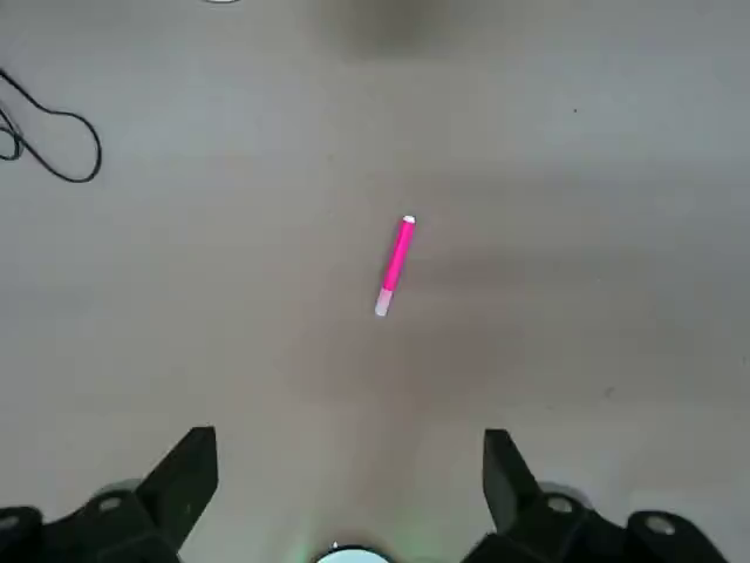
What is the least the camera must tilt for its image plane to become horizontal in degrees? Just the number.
16

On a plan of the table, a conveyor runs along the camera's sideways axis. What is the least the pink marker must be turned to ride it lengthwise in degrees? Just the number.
73

